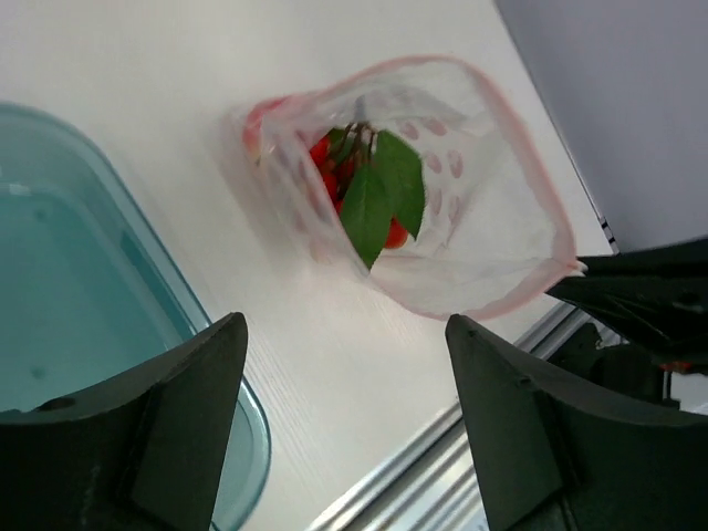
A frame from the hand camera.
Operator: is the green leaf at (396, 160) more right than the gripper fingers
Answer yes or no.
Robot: Yes.
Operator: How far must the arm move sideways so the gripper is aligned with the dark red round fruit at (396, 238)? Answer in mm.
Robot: Right by 34 millimetres.
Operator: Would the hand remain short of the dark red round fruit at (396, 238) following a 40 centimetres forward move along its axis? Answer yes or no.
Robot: No.
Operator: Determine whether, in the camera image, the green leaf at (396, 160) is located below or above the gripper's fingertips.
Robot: Above.
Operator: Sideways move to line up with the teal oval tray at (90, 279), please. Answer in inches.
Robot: Left by 9.2 inches.
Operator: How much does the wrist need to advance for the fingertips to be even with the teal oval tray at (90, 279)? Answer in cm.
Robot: 15.6 centimetres.
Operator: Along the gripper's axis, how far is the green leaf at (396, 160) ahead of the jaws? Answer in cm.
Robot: 19.9 centimetres.
